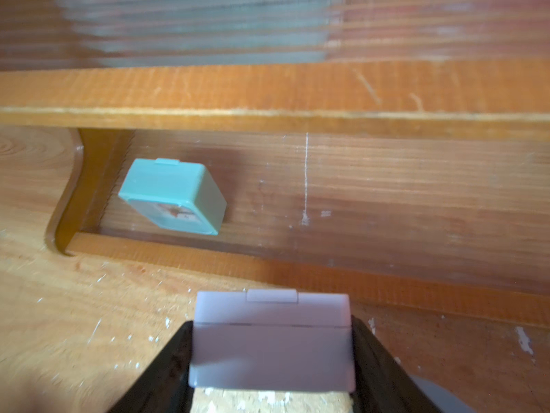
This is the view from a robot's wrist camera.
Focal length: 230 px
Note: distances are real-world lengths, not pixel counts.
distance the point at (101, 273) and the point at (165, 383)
219 mm
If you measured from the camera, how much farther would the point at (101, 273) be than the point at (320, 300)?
148 mm
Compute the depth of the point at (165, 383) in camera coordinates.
68 mm
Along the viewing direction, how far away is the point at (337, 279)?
179 mm
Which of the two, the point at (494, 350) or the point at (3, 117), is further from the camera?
the point at (494, 350)
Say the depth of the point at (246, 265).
192 mm
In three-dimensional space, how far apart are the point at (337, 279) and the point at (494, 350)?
121 mm
